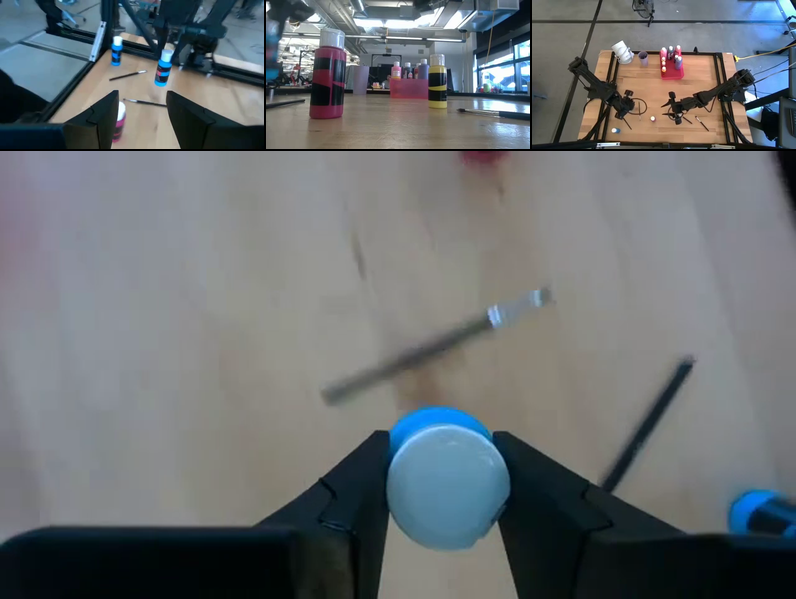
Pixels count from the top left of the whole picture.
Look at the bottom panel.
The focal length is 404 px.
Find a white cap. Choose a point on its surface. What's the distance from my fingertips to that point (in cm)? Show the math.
Where the fingertips would meet: at (438, 449), depth: about 11.0 cm
White cap: at (401, 477), depth: about 8.5 cm
Ahead = object depth - fingertip depth = 8.5 - 11.0 = -2.5 cm
Right of the fingertips: about -1.0 cm
Down from the fingertips: about 0.2 cm
Total distance = sqrt(ahead^2 + right^2 + down^2) = sqrt((-2.5)^2 + (-1.0)^2 + 0.2^2) = 2.7 cm
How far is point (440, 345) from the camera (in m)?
0.230
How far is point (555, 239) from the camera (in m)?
0.224
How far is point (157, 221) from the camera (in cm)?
24.5
